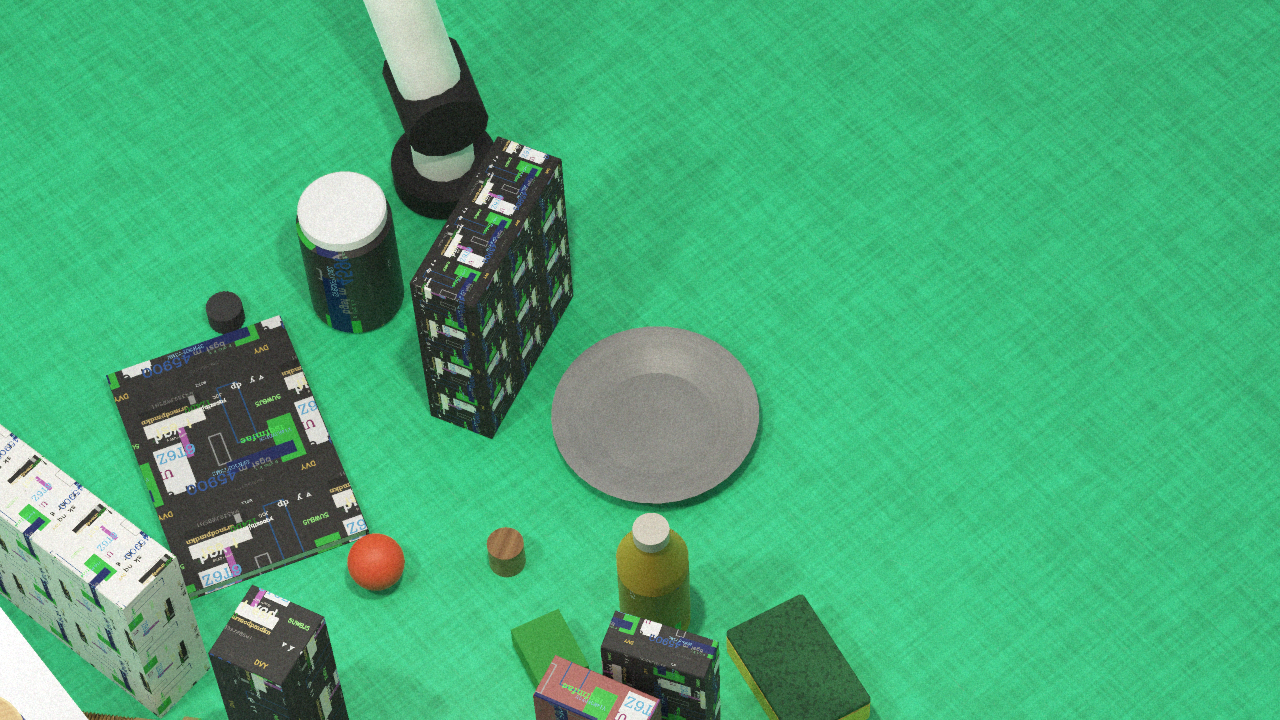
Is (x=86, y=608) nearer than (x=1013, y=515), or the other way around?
(x=86, y=608)

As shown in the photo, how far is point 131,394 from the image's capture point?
9.375 ft

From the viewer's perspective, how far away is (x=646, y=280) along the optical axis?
2922mm

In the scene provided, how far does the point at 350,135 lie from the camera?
302.0cm

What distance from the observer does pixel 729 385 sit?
284.3 centimetres

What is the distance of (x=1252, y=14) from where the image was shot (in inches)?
120.67

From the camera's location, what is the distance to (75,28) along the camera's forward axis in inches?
122.02

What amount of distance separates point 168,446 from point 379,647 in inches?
10.79

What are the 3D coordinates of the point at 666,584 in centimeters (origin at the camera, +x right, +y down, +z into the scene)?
(2.2, 18.3, 263.3)

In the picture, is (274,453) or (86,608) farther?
(274,453)

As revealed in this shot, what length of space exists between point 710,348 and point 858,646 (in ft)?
1.031

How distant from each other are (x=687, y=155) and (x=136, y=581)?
28.66 inches

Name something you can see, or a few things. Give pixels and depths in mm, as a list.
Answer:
- box [493,287]: 2686 mm
- jar [350,252]: 2794 mm

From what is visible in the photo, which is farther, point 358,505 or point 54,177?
point 54,177

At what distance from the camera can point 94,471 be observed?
9.286 feet

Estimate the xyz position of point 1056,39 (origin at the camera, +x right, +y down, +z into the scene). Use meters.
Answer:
(0.395, -0.304, 3.056)

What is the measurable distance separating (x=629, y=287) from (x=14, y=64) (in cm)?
64.6

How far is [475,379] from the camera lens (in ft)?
9.050
